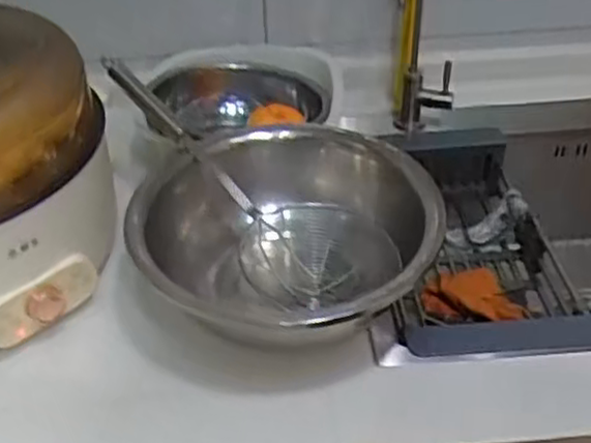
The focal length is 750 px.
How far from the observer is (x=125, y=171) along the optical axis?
0.985m

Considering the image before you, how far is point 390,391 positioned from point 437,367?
55mm

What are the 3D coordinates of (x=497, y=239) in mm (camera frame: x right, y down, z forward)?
(245, 22, 920)

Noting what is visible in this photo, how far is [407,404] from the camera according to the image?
0.658 meters

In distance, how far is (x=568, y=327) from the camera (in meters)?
0.706

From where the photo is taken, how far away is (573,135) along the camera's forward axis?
972 mm

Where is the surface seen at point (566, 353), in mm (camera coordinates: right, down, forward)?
(248, 121, 693)

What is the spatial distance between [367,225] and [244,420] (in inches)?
8.90

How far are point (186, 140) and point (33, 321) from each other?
0.238 m

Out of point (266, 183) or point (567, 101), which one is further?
point (567, 101)

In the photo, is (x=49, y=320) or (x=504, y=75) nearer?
(x=49, y=320)

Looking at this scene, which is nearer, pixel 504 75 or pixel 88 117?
pixel 88 117

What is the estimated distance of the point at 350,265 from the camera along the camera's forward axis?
0.788 meters

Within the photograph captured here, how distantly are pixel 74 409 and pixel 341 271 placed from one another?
306mm

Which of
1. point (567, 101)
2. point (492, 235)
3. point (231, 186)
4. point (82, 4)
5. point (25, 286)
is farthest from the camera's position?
point (82, 4)

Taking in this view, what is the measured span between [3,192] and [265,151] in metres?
0.263

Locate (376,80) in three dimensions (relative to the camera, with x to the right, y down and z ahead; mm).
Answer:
(109, -190, 1016)

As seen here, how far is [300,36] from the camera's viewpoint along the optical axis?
1.011m

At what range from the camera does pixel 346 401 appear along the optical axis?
2.135ft

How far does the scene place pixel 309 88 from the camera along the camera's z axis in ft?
3.172

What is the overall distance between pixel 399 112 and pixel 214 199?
328 millimetres

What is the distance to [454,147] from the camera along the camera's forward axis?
37.79 inches

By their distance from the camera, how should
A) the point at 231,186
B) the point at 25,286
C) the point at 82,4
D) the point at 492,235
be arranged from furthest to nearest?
the point at 82,4, the point at 492,235, the point at 231,186, the point at 25,286
